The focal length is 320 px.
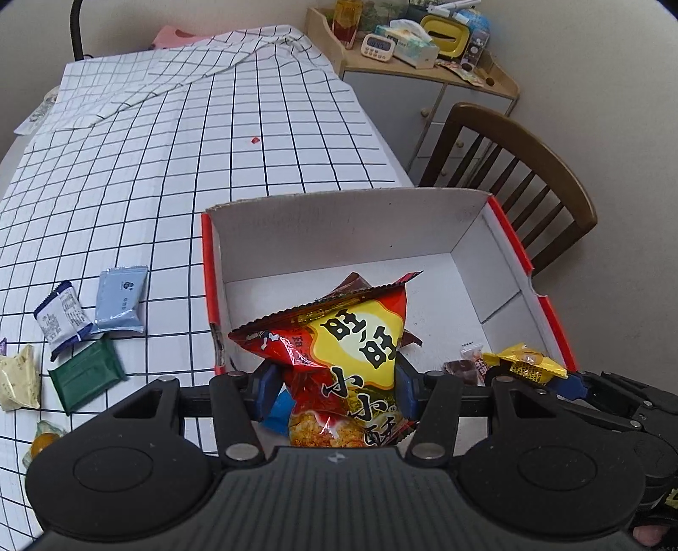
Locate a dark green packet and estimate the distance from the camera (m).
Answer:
[87, 375], 0.229 m

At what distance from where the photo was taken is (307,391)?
0.131m

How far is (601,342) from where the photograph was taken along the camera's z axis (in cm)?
67.3

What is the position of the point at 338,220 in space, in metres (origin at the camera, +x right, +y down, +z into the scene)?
(0.002, -0.056, 0.284)

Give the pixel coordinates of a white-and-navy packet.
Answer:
(62, 316)

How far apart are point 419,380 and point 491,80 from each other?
1.014m

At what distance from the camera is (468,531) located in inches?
1.44

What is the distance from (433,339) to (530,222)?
64.1 cm

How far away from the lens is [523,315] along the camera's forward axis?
27.3cm

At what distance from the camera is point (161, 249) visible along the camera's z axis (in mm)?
324

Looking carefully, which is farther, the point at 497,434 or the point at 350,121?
the point at 350,121

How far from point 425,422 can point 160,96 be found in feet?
2.273

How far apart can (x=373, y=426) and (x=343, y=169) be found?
0.381 meters

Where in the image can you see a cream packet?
(19, 377)

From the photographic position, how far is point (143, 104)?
46.5 cm

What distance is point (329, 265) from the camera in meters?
0.343

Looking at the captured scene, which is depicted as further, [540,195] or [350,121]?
[540,195]

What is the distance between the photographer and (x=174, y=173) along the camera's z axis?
38.5cm

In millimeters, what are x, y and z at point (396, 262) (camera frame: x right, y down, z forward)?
(71, -23, 365)

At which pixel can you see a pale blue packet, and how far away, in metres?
(123, 299), 0.267 metres

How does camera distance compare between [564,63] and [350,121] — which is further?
[564,63]
